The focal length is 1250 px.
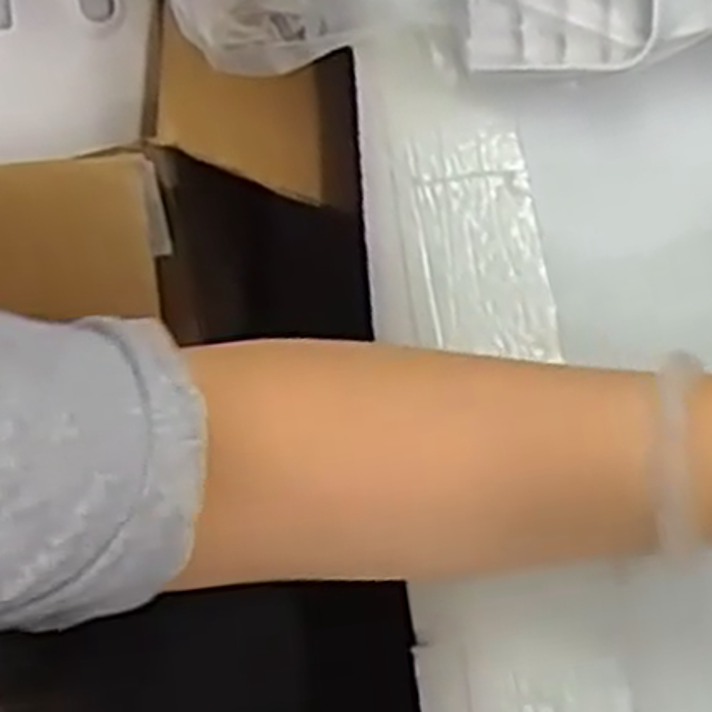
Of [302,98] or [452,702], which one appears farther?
[302,98]

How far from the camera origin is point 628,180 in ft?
1.636

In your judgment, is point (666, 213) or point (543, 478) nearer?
point (543, 478)

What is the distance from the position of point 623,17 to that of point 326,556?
0.787ft

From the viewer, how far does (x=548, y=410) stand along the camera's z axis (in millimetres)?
372

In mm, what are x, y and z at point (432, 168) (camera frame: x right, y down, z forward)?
(31, -76, 499)

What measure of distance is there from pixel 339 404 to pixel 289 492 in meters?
0.031

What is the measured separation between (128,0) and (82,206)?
0.121 metres

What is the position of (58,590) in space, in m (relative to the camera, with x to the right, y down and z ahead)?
(-0.079, 0.062, 0.342)

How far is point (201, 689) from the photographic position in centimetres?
60.4

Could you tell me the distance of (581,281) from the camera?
0.498 metres

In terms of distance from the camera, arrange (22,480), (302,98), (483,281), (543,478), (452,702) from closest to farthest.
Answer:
(22,480) < (543,478) < (452,702) < (483,281) < (302,98)

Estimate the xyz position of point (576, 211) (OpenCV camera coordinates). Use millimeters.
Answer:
(90, -59, 501)

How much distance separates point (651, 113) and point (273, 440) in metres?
0.224

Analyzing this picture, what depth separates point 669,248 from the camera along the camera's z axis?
49.3 centimetres

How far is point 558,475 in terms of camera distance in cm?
37.0

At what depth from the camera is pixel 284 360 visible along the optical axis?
394 millimetres

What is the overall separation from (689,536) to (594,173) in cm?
18.4

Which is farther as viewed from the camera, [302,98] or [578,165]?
[302,98]

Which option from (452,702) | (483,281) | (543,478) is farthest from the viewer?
(483,281)

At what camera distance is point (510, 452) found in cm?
37.3

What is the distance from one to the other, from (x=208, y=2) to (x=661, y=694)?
0.319 m

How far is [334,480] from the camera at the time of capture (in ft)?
1.258
